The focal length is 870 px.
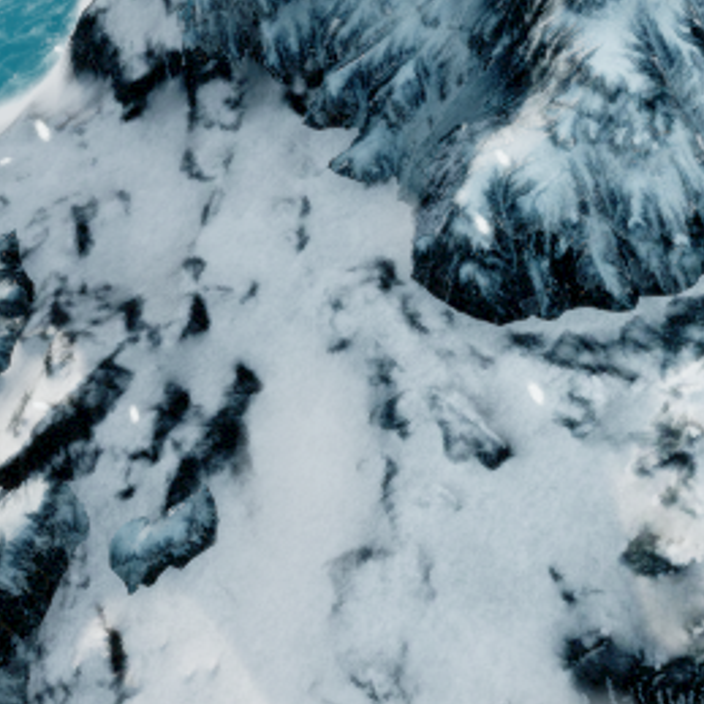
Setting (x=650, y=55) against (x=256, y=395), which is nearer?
(x=650, y=55)

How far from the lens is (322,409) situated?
3.97m

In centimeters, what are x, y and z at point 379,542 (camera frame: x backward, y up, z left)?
(-355, -72, -9)

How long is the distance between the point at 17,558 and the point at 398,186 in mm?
2492

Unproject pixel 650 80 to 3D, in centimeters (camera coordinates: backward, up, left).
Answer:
(-337, 107, -114)

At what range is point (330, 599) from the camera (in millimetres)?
3549

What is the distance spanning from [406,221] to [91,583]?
2.20m

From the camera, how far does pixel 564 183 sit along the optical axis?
11.5 feet

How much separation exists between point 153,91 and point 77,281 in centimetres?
134

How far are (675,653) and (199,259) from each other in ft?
9.01

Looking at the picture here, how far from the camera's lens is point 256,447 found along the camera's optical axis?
3.98m

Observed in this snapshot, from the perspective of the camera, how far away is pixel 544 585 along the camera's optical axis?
3.25m

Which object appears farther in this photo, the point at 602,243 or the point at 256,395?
the point at 256,395

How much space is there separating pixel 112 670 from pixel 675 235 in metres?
2.85

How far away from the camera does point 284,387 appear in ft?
13.4

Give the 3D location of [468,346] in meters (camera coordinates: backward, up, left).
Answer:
(-3.73, 0.05, -0.47)

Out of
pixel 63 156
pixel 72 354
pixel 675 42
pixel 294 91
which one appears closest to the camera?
pixel 675 42

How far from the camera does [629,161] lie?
346cm

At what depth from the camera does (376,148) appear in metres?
4.33

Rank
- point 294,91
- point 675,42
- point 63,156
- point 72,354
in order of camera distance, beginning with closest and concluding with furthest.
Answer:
point 675,42
point 72,354
point 294,91
point 63,156

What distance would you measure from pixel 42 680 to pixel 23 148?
3436 millimetres

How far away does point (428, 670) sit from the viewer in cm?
330

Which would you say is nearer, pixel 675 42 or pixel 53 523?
pixel 675 42
